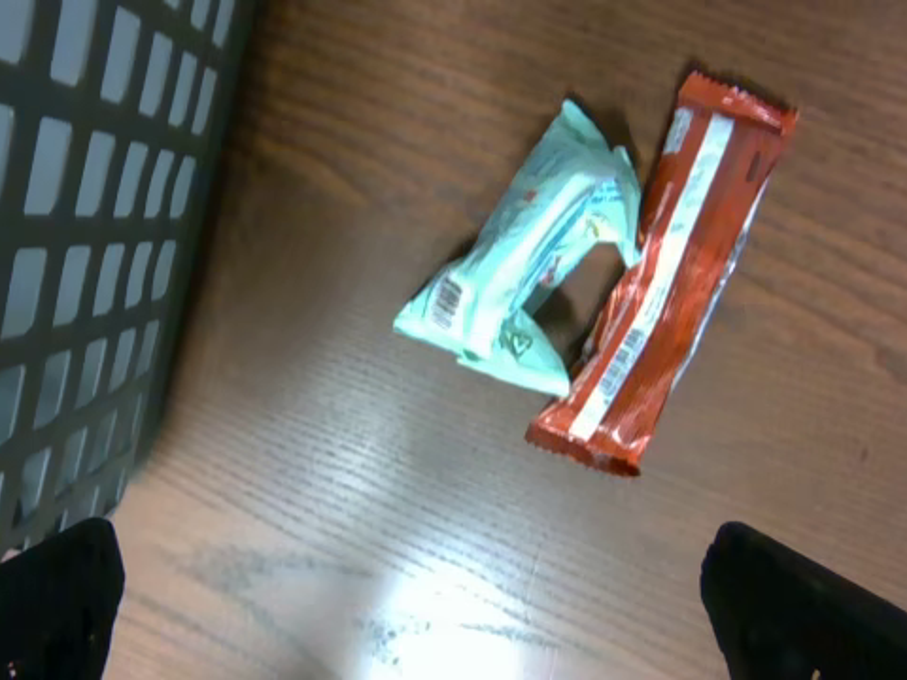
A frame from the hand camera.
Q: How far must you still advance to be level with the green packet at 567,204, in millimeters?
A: 167 millimeters.
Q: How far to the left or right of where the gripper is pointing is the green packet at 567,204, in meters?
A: Right: 0.063 meters.
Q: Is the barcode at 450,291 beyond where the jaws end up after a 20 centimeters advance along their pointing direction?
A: Nope.
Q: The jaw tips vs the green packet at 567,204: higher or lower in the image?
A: Lower.
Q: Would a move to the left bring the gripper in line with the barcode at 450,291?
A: Nope.
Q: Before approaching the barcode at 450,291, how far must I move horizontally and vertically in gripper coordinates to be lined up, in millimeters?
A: Right: 18 millimeters / down: 23 millimeters.
